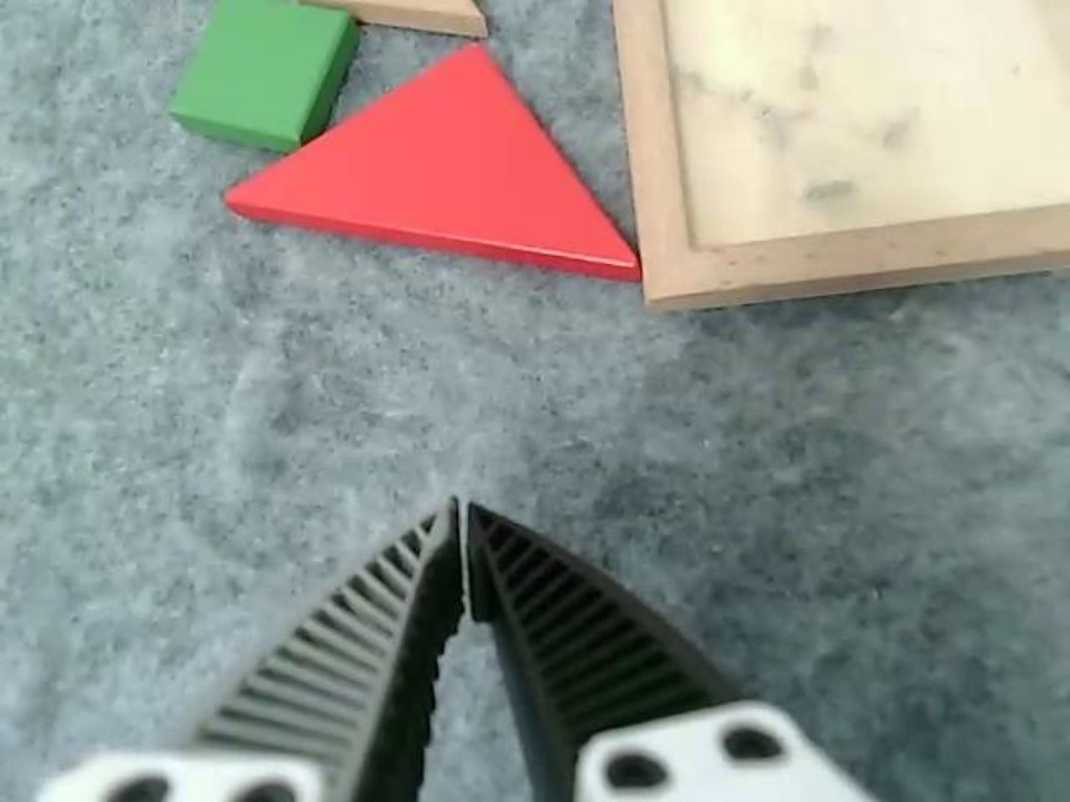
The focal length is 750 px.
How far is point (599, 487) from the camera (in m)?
0.15
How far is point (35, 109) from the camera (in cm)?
18.3
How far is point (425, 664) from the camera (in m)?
0.10
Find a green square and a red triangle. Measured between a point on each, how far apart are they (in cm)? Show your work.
Green square: pixel (264, 76), depth: about 16.7 cm
Red triangle: pixel (447, 166), depth: about 16.2 cm
Gap in the image plane: about 4.6 cm
Depth gap = 16.7 - 16.2 = 0.5 cm
Total distance = sqrt(gap in the image plane^2 + depth gap^2) = sqrt(4.6^2 + 0.5^2) = 4.6 cm
